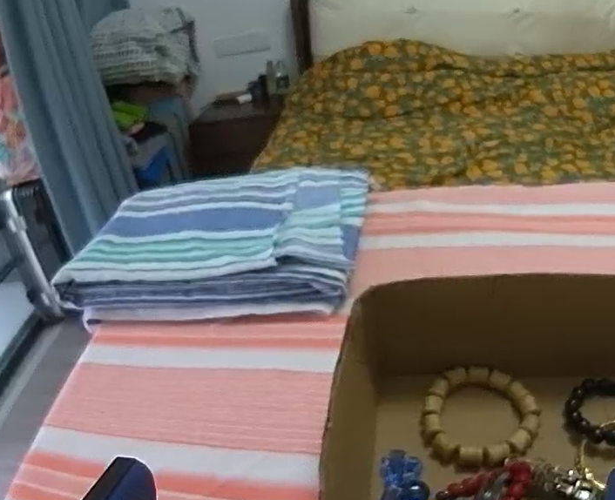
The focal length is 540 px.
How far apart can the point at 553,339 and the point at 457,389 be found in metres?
0.081

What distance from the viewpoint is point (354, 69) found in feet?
6.513

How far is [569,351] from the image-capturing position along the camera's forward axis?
0.357m

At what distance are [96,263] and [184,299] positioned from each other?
0.112 meters

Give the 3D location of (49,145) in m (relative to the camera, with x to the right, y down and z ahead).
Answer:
(-0.837, -0.352, 1.578)

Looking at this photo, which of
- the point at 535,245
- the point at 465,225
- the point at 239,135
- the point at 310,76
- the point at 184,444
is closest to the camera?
the point at 184,444

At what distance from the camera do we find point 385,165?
5.120ft

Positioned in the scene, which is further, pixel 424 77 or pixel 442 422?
pixel 424 77

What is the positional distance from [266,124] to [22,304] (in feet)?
4.164

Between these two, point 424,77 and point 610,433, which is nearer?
point 610,433

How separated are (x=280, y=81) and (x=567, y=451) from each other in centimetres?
232.3

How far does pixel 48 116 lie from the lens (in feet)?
5.097

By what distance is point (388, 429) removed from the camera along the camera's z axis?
0.360 meters

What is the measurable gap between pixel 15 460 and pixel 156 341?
1302mm

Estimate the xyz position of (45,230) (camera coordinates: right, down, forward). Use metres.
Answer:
(-0.892, -0.086, 1.680)

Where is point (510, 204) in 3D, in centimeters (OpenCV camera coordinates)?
(24.7, -6.0, 62.8)

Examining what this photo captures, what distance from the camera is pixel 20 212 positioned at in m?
1.638

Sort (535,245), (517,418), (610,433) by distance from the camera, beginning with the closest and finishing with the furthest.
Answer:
1. (610,433)
2. (517,418)
3. (535,245)

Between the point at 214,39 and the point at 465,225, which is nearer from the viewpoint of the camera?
the point at 465,225

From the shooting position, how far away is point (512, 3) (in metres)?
1.956

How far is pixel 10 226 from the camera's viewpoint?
167.5 cm

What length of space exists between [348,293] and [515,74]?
1790 millimetres

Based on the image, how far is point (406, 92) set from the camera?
1.917m
